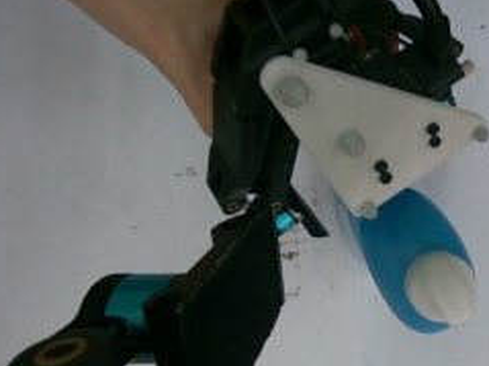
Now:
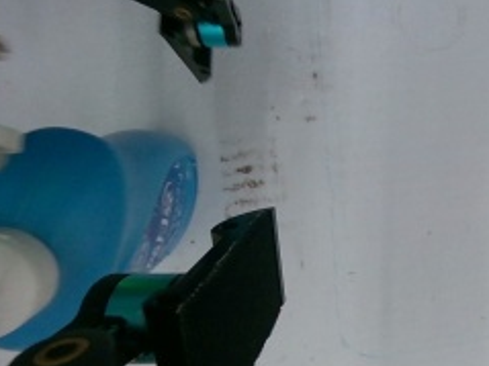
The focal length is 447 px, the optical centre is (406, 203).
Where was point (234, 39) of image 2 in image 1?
moved
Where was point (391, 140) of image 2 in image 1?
[416, 180]
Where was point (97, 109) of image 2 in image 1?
[170, 146]
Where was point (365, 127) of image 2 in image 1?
hidden
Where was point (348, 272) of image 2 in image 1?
[373, 297]
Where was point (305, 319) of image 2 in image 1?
[333, 337]
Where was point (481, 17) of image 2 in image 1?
out of view
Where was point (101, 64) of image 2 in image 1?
[177, 109]
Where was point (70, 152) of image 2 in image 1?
moved
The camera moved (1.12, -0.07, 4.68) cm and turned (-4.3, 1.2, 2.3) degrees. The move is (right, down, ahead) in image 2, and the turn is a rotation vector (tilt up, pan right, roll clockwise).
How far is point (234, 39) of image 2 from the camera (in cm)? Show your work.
In image 1: it moved, so can't triangulate
Depth by eye ≈ 17.3 cm
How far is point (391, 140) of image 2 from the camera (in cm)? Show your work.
In image 1: (416, 180)
Lens distortion: small
With the camera's turn undone = (416, 180) rotated by (4.3, -1.2, -2.3) degrees = (405, 146)
Parallax in x = 405 - 391 = 14 px
Pixels from centre = 405 - 406 = -1 px
Depth = (focal length * move right - pixels from centre * move ahead) / parallax = (447 * 1.12 - (-1) * 4.68) / 14 = (500.64 - (-4.68)) / 14 = 505.32 / 14 = 36.1 cm
